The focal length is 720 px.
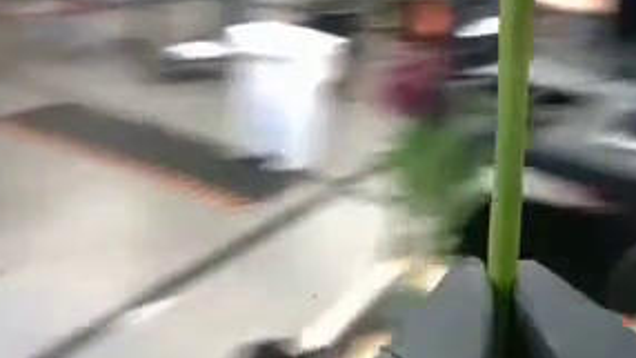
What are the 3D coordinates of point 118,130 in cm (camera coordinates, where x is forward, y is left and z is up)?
(366.7, 93.8, 23.9)

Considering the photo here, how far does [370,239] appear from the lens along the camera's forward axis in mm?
2878

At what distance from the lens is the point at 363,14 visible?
5030 millimetres

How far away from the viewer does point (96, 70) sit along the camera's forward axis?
4537 mm

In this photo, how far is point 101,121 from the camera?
3736 millimetres

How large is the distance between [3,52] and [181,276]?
9.163ft

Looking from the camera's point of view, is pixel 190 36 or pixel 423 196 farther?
pixel 190 36

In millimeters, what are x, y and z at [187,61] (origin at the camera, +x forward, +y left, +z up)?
(4727, 797, 748)

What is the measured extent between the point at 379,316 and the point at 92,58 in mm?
4378

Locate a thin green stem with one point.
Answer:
[510,3]

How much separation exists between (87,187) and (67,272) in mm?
647

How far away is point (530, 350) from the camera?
8.1 cm

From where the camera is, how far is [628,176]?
0.95m

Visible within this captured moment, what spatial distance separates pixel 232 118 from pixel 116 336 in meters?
2.04

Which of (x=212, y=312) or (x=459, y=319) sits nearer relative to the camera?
(x=459, y=319)

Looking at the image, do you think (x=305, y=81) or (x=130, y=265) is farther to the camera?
(x=305, y=81)

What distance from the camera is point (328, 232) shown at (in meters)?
2.88

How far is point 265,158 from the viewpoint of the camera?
11.456ft
